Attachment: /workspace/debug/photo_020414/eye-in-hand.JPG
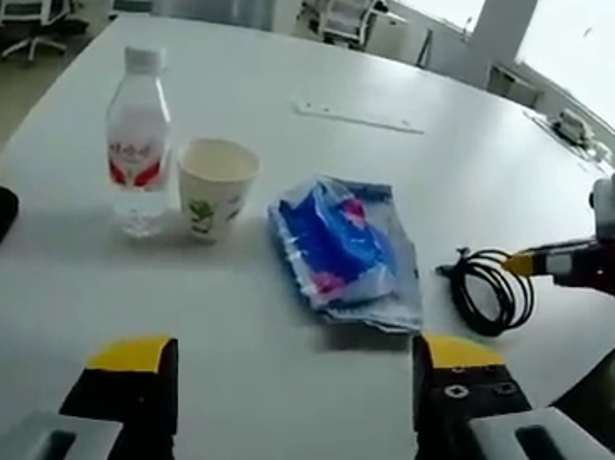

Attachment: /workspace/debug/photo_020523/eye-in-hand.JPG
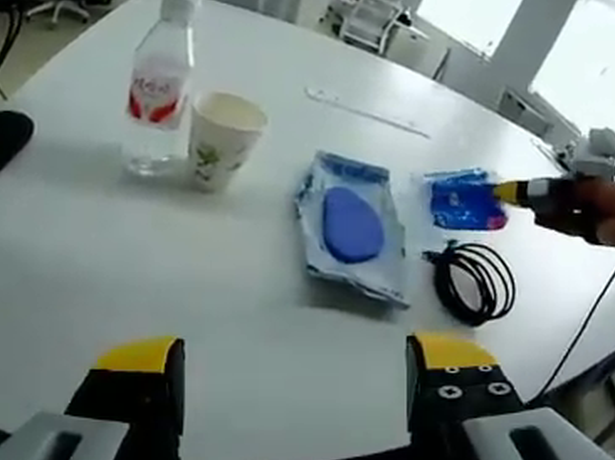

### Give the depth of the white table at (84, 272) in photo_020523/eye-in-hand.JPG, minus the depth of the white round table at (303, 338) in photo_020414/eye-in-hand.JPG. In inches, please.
-2.0 in

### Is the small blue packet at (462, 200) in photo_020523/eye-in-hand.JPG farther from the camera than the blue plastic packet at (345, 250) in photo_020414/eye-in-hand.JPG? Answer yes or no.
yes

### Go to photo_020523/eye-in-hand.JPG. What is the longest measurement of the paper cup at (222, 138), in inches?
approximately 3.6 in

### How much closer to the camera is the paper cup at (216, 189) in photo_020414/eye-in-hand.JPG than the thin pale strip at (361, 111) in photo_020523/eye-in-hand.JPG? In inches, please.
16.1 in

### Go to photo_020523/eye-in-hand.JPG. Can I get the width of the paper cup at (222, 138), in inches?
approximately 2.3 in

